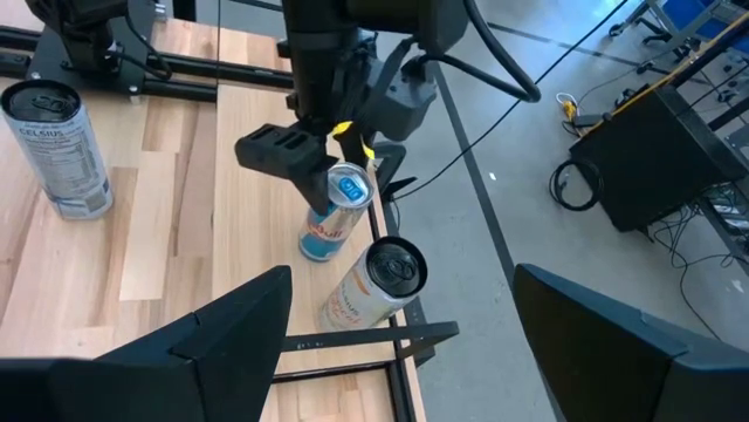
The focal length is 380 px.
[request] Before grasping the canned beverage at pixel (325, 229), does the gripper need to go left? Answer in JSON.
[reply] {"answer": true}
[request] Before grasping the can at pixel (45, 113), does the gripper need to go left? Answer in JSON.
[reply] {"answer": true}
[request] To center the gripper's aim on the can at pixel (45, 113), which vertical direction in the camera picture? Answer in JSON.
[reply] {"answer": "up"}
[request] Does the TCP fall short of the can at pixel (45, 113) after 0.15 m along its heading? Answer in JSON.
[reply] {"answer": true}
